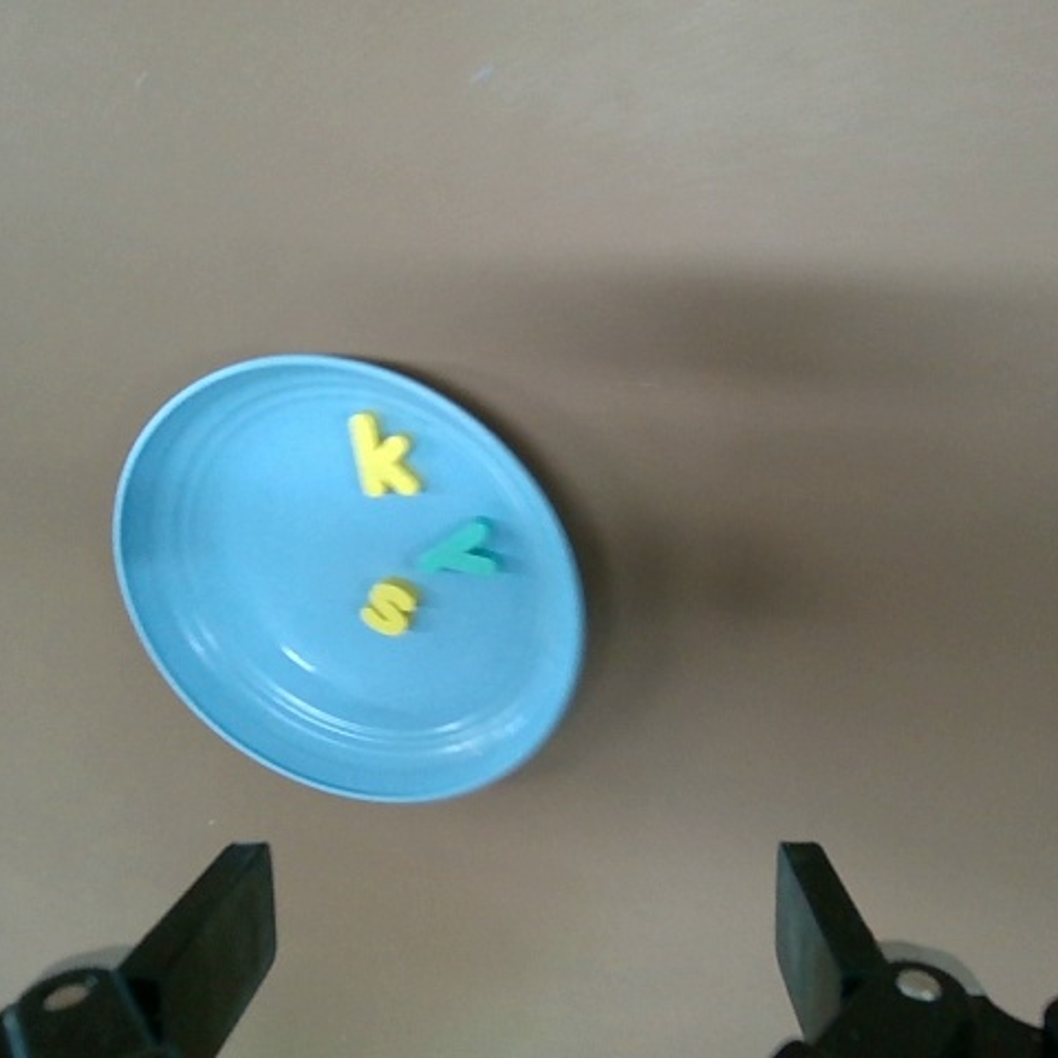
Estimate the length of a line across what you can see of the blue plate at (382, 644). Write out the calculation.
Physical size ≈ 19.6 cm
Edges: (171, 401), (528, 758)
Size in pixels = √((528 − 171)² + (758 − 401)²) = 505 px
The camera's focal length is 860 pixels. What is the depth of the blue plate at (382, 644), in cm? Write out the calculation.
Depth = focal length × physical size / size in pixels = 860 × 19.6 / 505 = 33.4 cm
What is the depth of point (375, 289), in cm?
31.4
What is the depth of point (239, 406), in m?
0.33
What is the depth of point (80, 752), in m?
0.43
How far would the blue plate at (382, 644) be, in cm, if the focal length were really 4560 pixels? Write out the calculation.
Depth = focal length × physical size / size in pixels = 4560 × 19.6 / 505 = 177.0 cm
